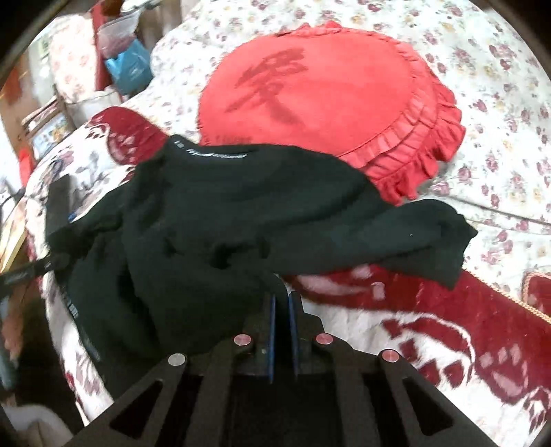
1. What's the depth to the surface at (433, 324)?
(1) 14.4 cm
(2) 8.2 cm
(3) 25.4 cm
(1) 14.4 cm
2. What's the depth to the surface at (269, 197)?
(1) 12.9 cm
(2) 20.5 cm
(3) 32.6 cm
(2) 20.5 cm
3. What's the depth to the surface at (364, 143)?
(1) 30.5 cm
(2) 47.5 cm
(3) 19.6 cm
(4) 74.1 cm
(3) 19.6 cm
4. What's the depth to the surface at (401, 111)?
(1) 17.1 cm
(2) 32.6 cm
(1) 17.1 cm
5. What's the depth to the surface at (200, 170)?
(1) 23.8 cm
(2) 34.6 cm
(1) 23.8 cm
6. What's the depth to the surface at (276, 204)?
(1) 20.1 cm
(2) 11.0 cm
(1) 20.1 cm
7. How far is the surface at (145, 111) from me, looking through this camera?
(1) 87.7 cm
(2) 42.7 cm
(2) 42.7 cm
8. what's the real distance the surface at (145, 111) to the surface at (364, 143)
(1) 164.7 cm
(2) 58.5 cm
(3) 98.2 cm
(2) 58.5 cm
